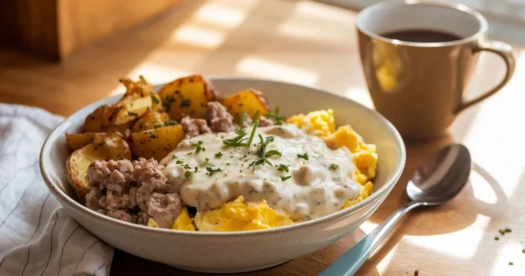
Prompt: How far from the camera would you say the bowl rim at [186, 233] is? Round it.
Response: around 50cm

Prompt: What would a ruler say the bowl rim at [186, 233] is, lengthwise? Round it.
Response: around 19cm

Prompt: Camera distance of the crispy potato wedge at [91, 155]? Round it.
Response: around 59cm

